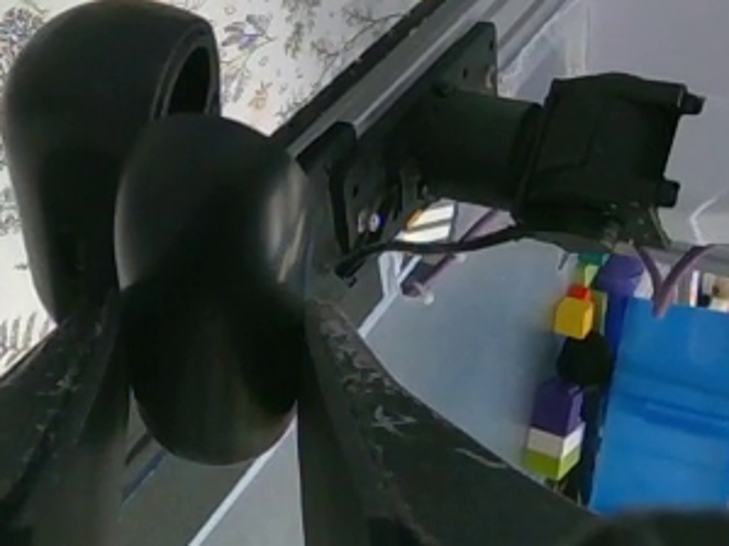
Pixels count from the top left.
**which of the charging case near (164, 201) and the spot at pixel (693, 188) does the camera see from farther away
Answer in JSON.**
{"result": "spot at pixel (693, 188)"}

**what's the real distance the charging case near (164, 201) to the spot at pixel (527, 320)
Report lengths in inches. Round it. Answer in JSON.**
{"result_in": 32}

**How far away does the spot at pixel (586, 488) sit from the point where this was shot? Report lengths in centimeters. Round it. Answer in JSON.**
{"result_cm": 106}

